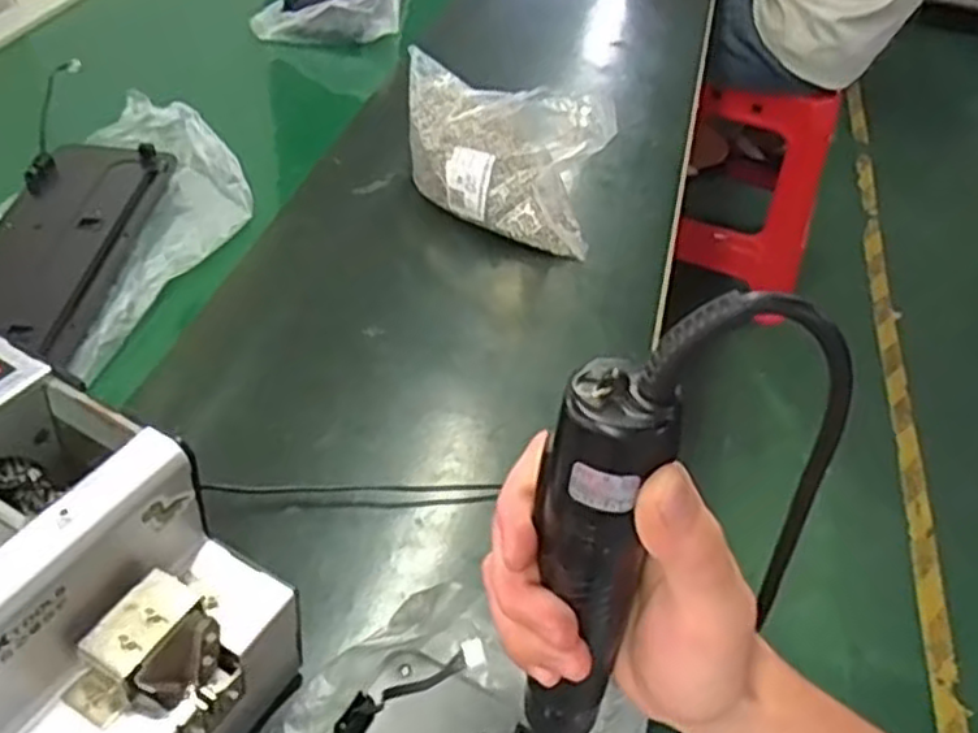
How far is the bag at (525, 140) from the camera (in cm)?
77.6
